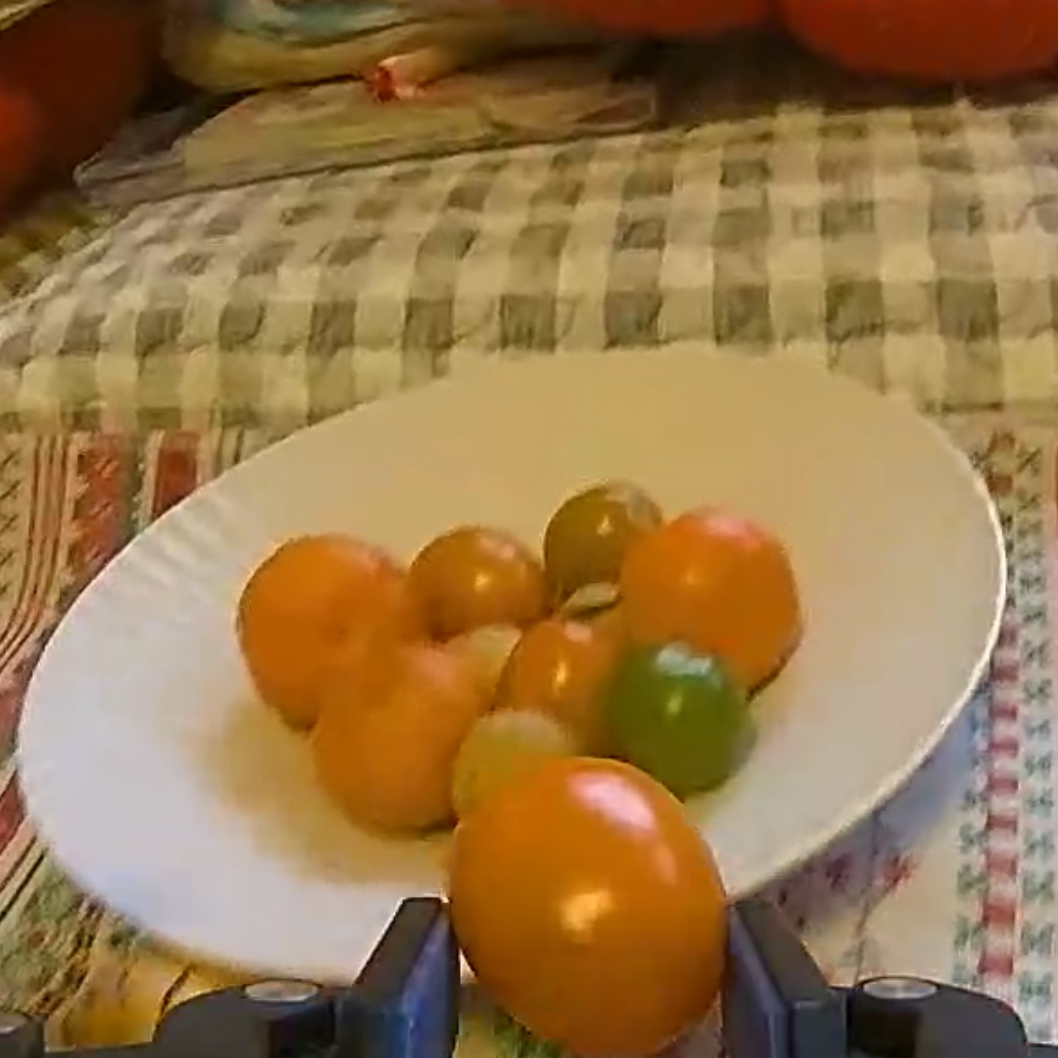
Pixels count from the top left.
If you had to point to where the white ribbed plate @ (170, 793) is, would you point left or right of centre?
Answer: left
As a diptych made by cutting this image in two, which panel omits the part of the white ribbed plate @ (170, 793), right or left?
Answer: right
